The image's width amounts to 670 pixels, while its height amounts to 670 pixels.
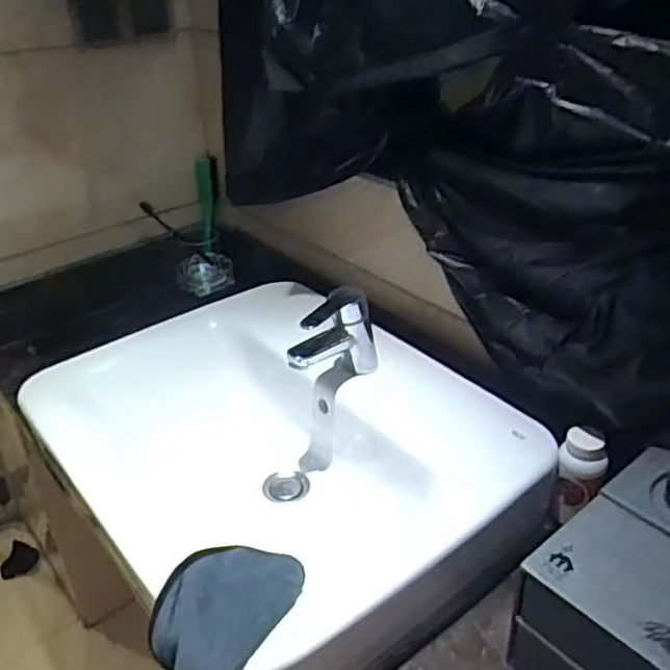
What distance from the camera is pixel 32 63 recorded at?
1022 mm

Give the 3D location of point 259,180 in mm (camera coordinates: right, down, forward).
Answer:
(-113, -231, 1027)

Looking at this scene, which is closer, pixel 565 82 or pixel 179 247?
pixel 565 82

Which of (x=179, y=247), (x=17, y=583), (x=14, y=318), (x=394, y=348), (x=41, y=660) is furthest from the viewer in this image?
(x=17, y=583)

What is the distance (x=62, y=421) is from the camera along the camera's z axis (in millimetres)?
911

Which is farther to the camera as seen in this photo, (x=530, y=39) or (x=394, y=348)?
(x=394, y=348)

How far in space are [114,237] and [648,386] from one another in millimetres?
914

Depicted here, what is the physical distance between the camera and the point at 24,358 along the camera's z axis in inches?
43.97

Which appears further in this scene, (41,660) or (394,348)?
(41,660)

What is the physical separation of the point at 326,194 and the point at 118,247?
0.410 meters

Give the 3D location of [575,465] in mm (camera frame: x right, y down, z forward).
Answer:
(258, 140, 735)

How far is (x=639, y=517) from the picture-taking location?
613 mm

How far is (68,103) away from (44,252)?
0.245 m

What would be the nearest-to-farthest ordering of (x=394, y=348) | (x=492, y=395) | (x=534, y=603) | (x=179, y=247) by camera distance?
1. (x=534, y=603)
2. (x=492, y=395)
3. (x=394, y=348)
4. (x=179, y=247)

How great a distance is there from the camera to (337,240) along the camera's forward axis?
1.068m

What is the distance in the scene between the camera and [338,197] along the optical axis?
3.381 feet

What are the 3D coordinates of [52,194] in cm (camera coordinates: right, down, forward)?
(-46.1, -23.0, 112.1)

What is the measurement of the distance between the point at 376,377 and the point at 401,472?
14.4 cm

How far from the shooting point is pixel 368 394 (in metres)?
0.926

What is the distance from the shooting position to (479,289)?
2.503ft

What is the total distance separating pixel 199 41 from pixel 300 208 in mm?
338

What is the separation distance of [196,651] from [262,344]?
499mm

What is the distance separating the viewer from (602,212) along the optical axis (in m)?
0.611
